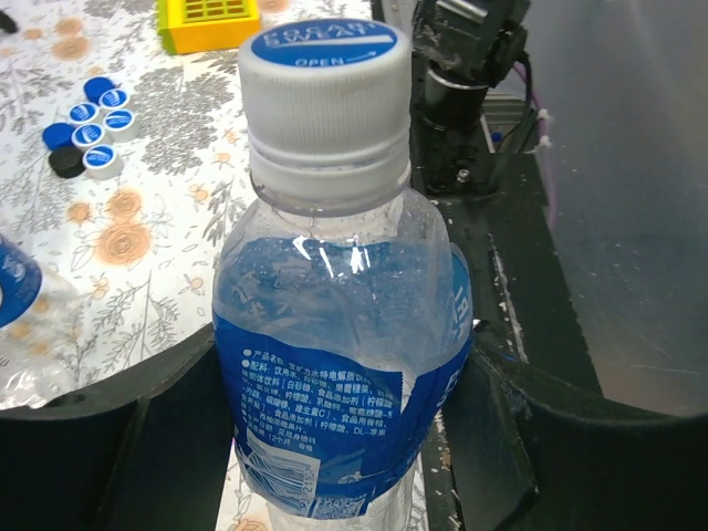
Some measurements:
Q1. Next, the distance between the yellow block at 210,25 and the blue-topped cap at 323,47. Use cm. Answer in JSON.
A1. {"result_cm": 47.8}

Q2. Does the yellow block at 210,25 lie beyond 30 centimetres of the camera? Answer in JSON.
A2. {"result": true}

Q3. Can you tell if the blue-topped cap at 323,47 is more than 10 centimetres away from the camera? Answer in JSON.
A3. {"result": false}

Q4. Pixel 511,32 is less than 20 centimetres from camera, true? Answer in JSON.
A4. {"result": false}

